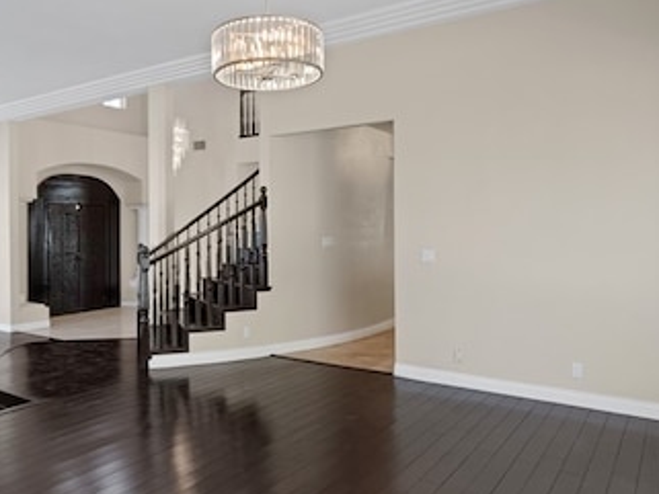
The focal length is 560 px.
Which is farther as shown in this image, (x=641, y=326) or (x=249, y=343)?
(x=249, y=343)

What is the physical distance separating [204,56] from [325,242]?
2614 mm

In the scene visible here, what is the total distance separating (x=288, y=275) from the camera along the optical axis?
6.52m

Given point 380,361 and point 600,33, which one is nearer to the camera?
point 600,33

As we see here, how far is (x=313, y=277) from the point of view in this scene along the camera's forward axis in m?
6.81

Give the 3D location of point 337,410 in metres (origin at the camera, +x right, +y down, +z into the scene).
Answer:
(0.04, 1.30, 4.52)

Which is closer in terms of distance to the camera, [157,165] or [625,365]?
[625,365]

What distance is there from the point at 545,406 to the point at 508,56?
2.91 meters

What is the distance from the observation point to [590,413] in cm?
456

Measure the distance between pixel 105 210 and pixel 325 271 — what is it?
6.13 meters

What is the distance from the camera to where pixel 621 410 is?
455cm

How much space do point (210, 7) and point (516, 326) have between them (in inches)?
151

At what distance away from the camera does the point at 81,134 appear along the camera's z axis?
374 inches

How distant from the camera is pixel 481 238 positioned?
507cm

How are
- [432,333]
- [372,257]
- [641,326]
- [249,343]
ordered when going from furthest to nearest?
[372,257]
[249,343]
[432,333]
[641,326]

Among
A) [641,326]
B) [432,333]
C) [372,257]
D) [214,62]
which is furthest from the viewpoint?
[372,257]

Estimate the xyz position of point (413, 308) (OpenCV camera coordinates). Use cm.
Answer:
(77, 58, 544)

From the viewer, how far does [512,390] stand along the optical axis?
4.97 metres

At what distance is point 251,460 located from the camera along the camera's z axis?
3.50 metres

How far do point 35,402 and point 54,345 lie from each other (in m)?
2.88

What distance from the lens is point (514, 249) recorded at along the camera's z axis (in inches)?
194

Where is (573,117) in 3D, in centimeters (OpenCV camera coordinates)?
(191, -104, 465)

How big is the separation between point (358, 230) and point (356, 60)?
2.58m
